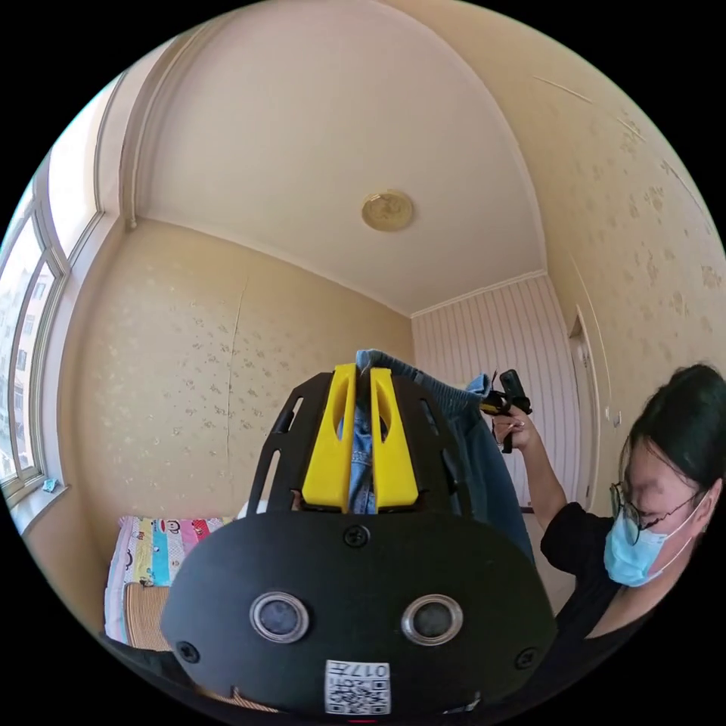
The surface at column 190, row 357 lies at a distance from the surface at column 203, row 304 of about 42 centimeters.
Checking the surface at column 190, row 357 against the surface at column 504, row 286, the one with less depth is the surface at column 190, row 357.
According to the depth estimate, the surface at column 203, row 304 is 133 centimeters from the camera.
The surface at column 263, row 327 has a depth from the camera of 168 centimeters.
